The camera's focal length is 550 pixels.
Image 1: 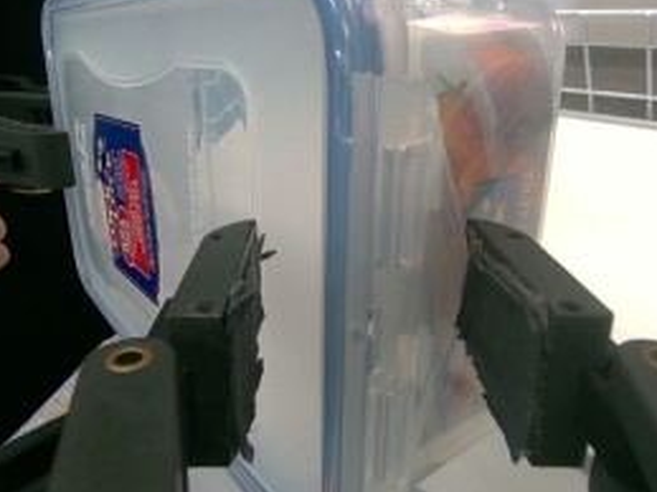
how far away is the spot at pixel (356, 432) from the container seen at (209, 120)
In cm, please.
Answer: 8.7
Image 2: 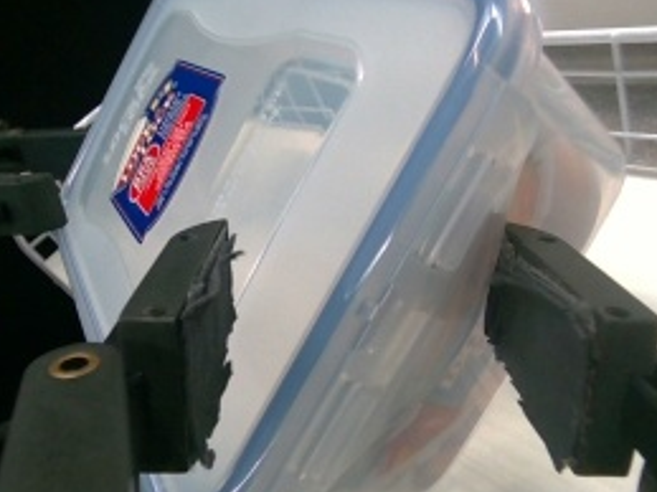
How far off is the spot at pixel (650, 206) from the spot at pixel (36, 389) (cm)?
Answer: 45.9
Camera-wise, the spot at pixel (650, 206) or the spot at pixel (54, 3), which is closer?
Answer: spot at pixel (650, 206)
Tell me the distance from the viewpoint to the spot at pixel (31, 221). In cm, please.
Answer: 21.7
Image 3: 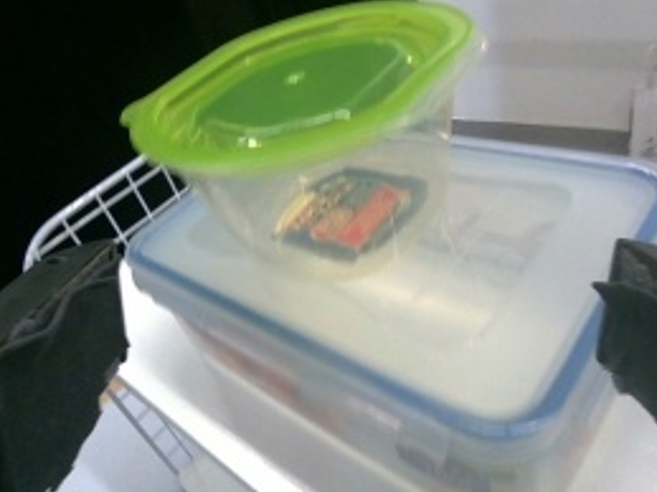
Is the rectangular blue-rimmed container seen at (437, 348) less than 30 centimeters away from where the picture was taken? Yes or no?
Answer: Yes
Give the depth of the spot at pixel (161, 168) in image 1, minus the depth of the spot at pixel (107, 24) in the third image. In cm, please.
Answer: -97.7
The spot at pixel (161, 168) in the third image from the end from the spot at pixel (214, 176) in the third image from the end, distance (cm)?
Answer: 3.7
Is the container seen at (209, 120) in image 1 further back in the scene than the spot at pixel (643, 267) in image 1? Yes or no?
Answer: No
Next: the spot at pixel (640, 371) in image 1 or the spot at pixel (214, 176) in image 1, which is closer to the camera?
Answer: spot at pixel (640, 371) in image 1
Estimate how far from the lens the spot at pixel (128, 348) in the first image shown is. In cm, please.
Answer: 6.8
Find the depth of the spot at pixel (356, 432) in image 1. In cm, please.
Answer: 10.5
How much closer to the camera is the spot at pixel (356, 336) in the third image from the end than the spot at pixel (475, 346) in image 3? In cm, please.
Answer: 5.7
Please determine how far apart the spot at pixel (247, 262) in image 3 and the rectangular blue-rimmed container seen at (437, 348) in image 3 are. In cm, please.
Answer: 8.4
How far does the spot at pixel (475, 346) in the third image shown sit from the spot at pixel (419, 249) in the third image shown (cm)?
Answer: 4.4
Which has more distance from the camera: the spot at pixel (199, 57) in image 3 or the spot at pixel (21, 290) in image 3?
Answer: spot at pixel (199, 57) in image 3
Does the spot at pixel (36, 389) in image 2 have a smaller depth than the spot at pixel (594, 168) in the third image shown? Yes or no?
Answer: Yes
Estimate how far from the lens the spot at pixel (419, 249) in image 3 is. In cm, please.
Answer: 18.8
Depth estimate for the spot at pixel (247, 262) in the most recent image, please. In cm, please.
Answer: 20.9
